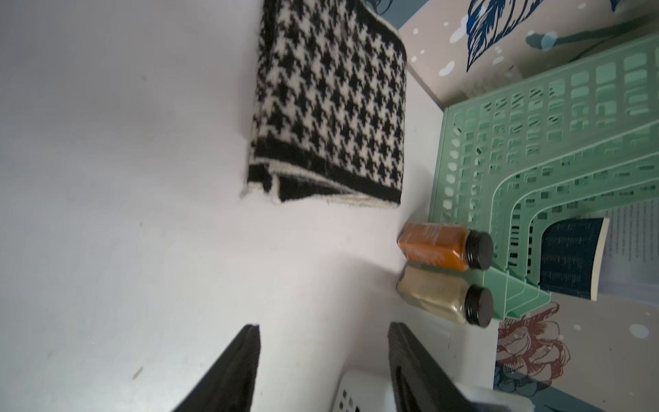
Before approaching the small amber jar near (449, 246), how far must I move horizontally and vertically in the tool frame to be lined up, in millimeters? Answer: 149 millimeters to the right and 82 millimeters down
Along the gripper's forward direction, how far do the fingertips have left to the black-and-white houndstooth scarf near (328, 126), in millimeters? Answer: 164 millimeters
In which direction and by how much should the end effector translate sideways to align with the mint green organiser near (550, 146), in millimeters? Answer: 281 millimeters to the right
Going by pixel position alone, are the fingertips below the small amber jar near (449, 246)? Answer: yep
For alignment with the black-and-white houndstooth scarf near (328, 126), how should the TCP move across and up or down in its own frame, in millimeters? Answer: 2 millimeters to the right and 48 millimeters up
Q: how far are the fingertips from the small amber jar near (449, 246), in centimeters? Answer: 23.5 centimeters
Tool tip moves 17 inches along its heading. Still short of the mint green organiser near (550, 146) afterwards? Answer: nope
